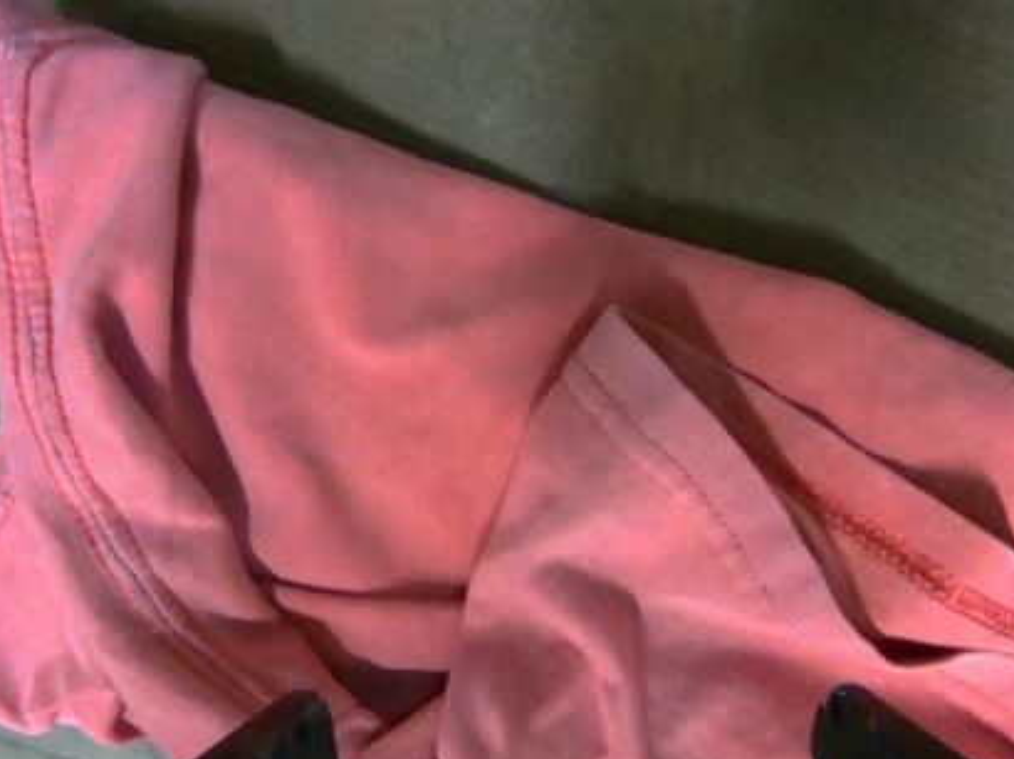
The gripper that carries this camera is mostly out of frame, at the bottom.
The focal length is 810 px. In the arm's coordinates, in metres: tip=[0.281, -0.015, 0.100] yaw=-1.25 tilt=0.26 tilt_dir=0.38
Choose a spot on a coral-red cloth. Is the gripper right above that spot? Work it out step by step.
Coral-red cloth: at (495, 468)
Going straight down, the gripper lands at: (578, 528)
Gap right in the picture: about -0.018 m
Gap up in the picture: about 0.011 m
Picture right, in the arm's axes = (cos(yaw), sin(yaw)) = (cos(-1.25), sin(-1.25)) = (0.315, -0.949)
Picture up, in the arm's axes = (-sin(yaw), cos(yaw)) = (0.949, 0.315)
Move = gap right * picture right + gap up * picture up = -0.018 * (0.315, -0.949) + 0.011 * (0.949, 0.315) = (0.005, 0.021) m
Goal = tip + move = (0.281, -0.015) + (0.005, 0.021) = (0.286, 0.006) m
Length of the move = sqrt(0.005^2 + 0.021^2) = 0.022 m
Lined up (within 0.02 m)? 0.022 >= 0.02, so no
